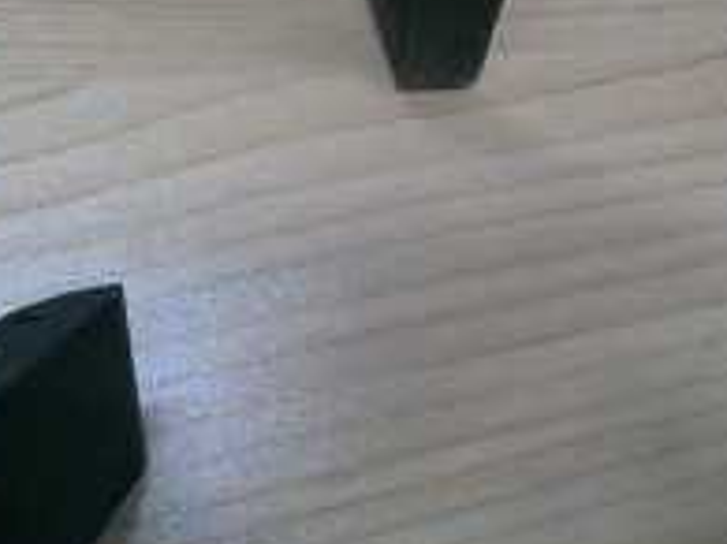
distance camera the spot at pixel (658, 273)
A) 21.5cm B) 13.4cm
B) 13.4cm
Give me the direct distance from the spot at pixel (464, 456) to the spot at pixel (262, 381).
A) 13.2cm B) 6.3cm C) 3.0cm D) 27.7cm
C) 3.0cm
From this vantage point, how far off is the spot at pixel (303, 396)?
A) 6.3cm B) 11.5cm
B) 11.5cm
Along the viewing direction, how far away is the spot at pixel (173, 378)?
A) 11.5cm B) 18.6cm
A) 11.5cm
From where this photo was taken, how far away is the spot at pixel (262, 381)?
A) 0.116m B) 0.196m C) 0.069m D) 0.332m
A) 0.116m
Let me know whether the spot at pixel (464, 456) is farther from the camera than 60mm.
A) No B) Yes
B) Yes
